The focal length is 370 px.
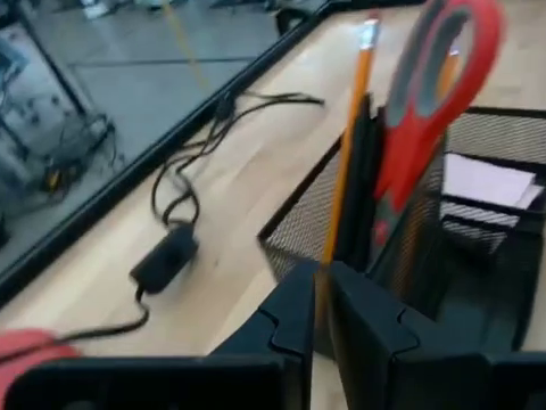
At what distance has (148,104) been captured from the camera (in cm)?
278.7

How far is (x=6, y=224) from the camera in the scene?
77.15 inches

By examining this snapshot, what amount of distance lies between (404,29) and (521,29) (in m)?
0.15

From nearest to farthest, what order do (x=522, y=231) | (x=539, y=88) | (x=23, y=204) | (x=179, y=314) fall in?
(x=522, y=231) < (x=179, y=314) < (x=539, y=88) < (x=23, y=204)

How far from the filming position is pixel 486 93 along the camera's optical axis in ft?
1.21

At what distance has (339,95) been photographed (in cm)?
44.9

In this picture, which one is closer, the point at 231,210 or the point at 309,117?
the point at 231,210

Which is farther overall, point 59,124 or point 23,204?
point 59,124

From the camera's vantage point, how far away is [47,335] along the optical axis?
27.3 centimetres

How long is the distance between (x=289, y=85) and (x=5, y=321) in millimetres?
406

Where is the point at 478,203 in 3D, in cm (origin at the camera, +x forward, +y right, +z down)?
(23.7, 13.4, -0.1)

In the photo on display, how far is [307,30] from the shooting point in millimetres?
636

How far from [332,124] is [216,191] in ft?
0.48

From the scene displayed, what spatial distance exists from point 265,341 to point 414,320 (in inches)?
1.11

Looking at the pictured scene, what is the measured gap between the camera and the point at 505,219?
0.23 meters

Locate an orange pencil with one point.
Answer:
(348, 136)

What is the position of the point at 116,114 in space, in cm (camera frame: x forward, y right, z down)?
(279.0, -117.2, -67.9)

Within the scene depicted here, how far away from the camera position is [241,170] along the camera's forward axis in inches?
15.03
